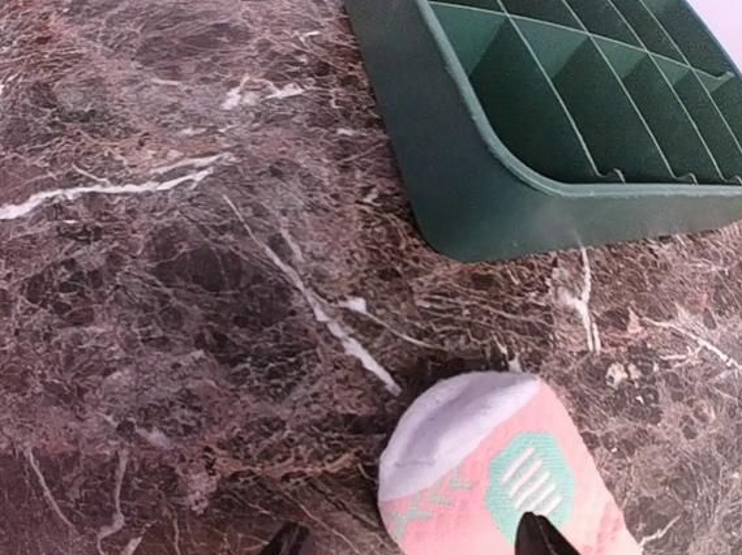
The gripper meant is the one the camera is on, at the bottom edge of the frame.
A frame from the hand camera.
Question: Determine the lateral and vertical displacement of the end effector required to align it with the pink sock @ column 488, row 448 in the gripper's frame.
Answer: 31 millimetres to the right and 38 millimetres down.

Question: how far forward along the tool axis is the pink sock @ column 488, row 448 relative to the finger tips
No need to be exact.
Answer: ~72 millimetres.

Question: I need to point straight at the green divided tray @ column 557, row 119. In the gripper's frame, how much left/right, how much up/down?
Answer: 65 millimetres to the right and 86 millimetres up.

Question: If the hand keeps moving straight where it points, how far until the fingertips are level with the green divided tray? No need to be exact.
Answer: ~136 millimetres.

